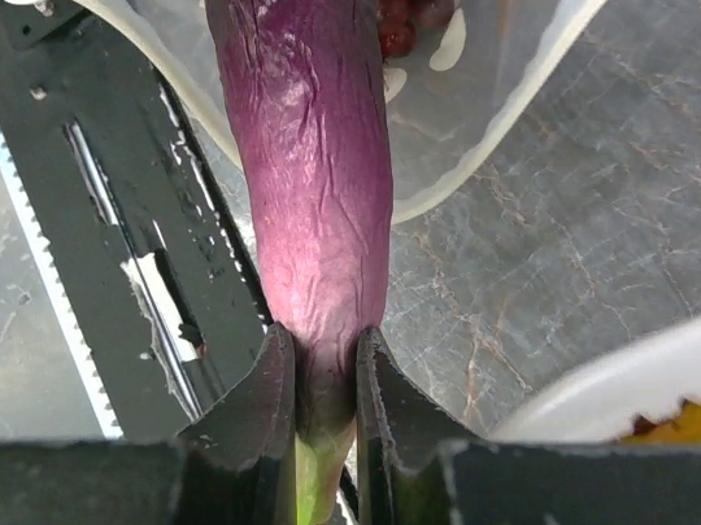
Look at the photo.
Please report the distance between the lens and point (x=108, y=27).
A: 50.5 cm
B: 34.6 cm
Answer: B
Okay, point (x=567, y=132) versus point (x=104, y=157): which one's closer to the camera?
A: point (x=104, y=157)
B: point (x=567, y=132)
Answer: B
does point (x=177, y=144) exceed 60 cm in distance from the camera
A: No
B: Yes
Answer: A
Which is the far one, point (x=204, y=210) or point (x=308, y=253)?
A: point (x=204, y=210)
B: point (x=308, y=253)
Answer: A
distance camera point (x=427, y=361)
A: 29.8 cm
B: 14.0 cm
Answer: A
